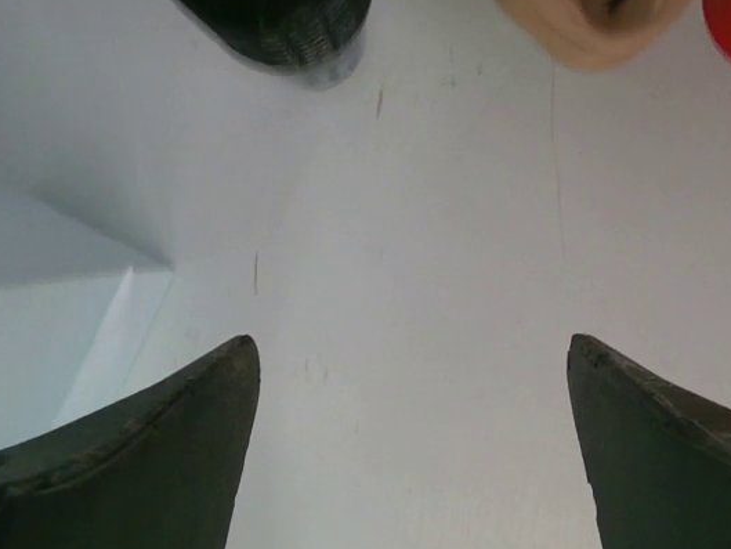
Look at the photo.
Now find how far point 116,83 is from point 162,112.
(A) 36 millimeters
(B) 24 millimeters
A
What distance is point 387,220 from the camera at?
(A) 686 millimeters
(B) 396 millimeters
B
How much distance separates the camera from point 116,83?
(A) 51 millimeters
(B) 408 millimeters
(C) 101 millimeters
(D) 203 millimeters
B
